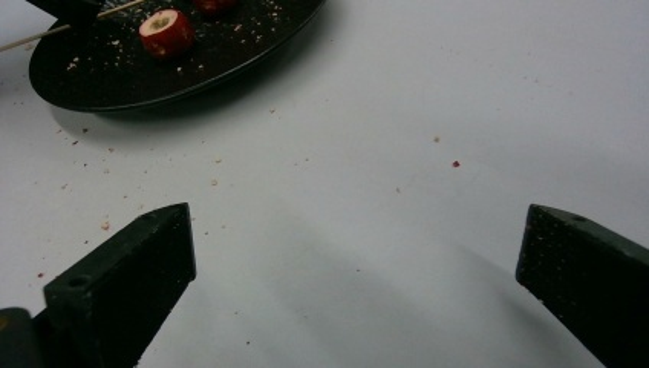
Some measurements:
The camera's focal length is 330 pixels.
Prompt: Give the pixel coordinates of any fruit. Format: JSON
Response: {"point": [164, 31]}

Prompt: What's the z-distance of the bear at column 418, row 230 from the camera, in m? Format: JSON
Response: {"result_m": null}

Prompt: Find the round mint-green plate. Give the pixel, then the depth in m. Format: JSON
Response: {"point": null, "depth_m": null}

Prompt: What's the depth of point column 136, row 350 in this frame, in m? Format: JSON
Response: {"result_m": 0.06}

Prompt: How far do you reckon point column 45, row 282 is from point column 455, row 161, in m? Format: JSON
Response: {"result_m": 0.18}

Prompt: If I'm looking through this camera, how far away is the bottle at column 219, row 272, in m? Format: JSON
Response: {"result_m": null}

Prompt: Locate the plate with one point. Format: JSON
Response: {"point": [153, 75]}

